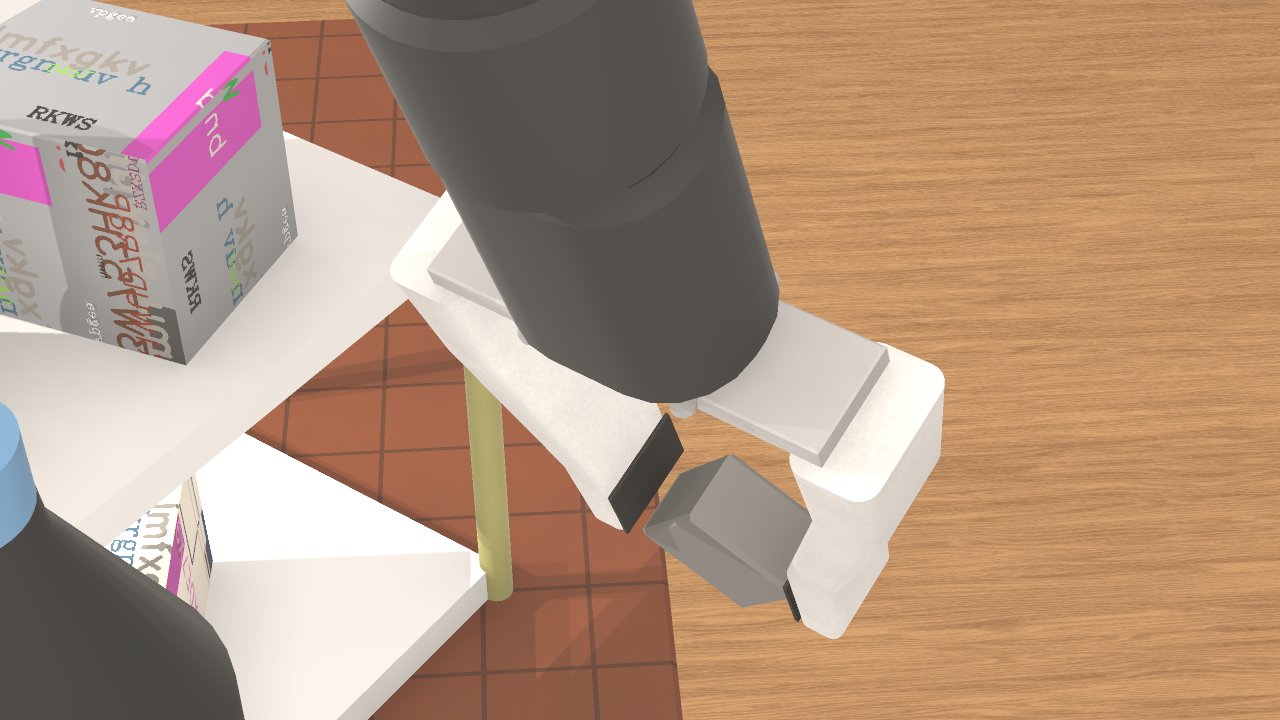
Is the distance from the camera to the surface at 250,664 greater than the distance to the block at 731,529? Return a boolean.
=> true
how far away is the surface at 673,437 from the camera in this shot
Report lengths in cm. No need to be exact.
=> About 46 cm.
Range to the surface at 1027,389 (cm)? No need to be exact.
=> It's roughly 223 cm from the lens.
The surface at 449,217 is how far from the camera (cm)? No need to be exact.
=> 40 cm from the camera.
